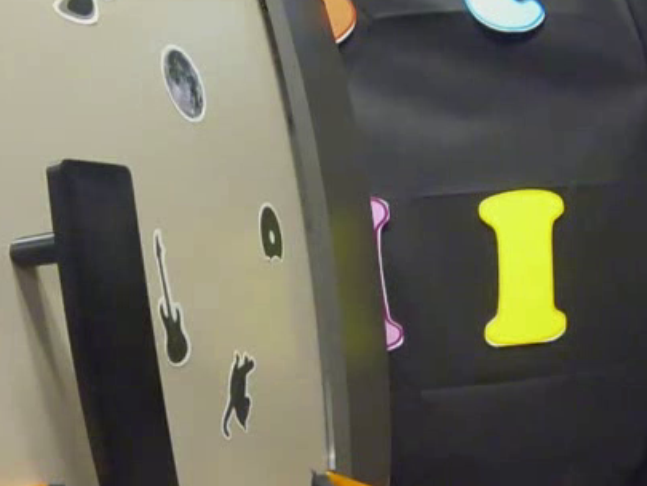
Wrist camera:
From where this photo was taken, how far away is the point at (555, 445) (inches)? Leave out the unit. 36.0
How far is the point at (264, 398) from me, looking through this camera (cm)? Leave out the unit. 28.8
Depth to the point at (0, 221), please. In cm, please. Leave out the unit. 11.7
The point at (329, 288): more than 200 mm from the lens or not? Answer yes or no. yes
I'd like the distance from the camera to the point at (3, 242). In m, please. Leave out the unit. 0.118
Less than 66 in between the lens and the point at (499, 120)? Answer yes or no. yes
